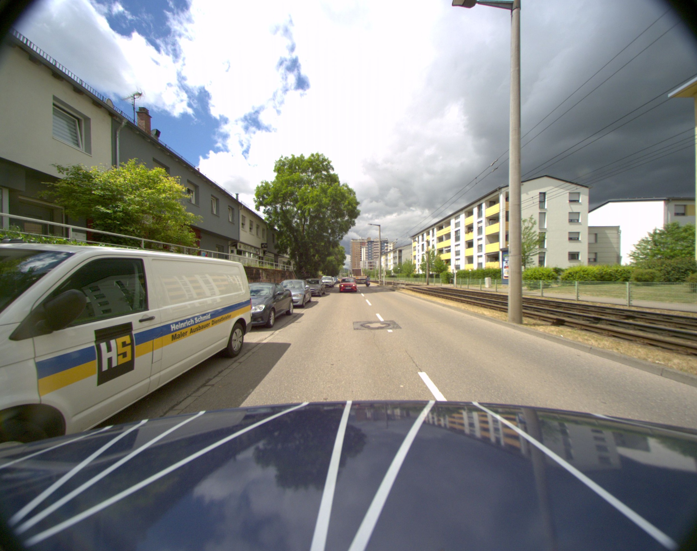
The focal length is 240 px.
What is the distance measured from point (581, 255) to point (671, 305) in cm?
2822

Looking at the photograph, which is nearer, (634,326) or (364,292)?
(634,326)

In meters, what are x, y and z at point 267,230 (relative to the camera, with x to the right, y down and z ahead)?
(-9.66, -5.55, 28.74)

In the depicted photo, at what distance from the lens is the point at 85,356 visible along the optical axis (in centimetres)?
207

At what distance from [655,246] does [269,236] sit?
42121 millimetres

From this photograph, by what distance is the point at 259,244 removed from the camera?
25889 mm

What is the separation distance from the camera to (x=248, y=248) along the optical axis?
23.6 metres

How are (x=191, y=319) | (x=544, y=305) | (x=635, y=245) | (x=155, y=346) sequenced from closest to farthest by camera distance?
(x=155, y=346), (x=191, y=319), (x=544, y=305), (x=635, y=245)

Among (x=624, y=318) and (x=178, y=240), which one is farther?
(x=624, y=318)

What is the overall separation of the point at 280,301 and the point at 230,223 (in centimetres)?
1322

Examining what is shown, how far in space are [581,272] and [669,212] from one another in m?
24.3

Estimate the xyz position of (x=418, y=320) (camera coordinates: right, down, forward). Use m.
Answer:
(2.57, 1.57, 9.15)

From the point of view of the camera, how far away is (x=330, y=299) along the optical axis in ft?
59.5

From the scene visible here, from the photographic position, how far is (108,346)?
2.27 m

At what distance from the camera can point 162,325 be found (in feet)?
9.72

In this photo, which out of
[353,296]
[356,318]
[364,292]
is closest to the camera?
[356,318]

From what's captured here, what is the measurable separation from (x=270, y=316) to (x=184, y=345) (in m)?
4.29

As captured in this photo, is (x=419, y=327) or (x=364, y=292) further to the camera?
(x=364, y=292)

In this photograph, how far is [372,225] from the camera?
127 feet

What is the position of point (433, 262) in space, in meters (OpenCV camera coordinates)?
(18.14, -3.46, 52.98)

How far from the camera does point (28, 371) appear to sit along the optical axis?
67.9 inches

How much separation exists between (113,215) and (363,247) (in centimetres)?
6406

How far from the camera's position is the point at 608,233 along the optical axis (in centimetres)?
3505
